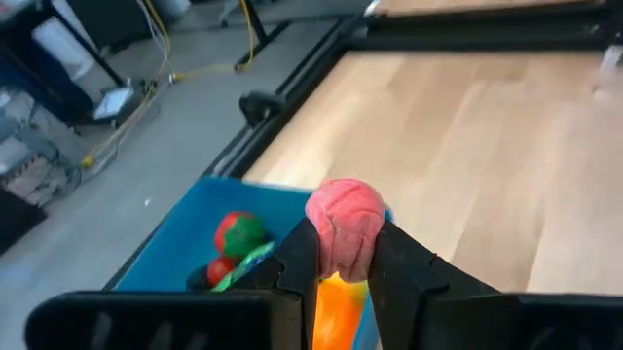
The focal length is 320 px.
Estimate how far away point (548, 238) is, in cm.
21.4
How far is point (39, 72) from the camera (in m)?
2.43
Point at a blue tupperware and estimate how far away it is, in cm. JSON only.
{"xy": [180, 249], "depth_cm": 27.1}
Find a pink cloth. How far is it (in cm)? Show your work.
Pixel: (345, 208)
Endpoints: (345, 179), (345, 280)
Apparent span = 280 − 179 = 101 px
Real span ≈ 3.1 cm
Distance = focal length × real span / apparent span = 320 × 3.1 / 101 = 9.8 cm
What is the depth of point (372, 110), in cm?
36.9
